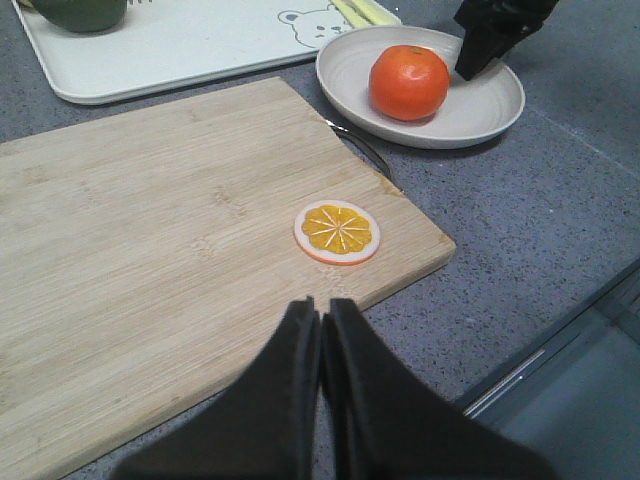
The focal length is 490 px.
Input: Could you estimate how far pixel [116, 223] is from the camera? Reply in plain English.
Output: Depth: 12.3 inches.
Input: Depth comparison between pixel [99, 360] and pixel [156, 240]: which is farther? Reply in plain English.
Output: Farther: pixel [156, 240]
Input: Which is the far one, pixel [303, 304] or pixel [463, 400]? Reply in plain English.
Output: Pixel [463, 400] is more distant.
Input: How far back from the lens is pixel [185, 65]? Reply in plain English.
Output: 18.6 inches from the camera.
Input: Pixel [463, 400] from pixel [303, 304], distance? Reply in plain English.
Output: About 7.9 inches, straight-line.
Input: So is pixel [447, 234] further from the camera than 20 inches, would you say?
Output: no
